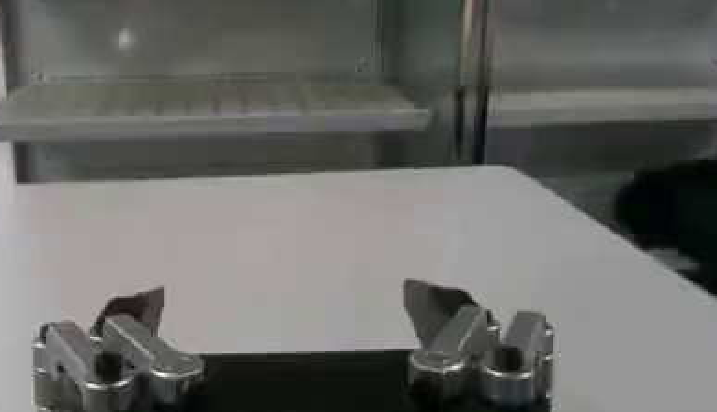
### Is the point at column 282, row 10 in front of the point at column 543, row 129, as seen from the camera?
yes

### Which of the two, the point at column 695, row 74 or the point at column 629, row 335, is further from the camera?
the point at column 695, row 74

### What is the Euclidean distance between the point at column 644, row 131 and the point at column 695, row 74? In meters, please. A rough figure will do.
0.2m

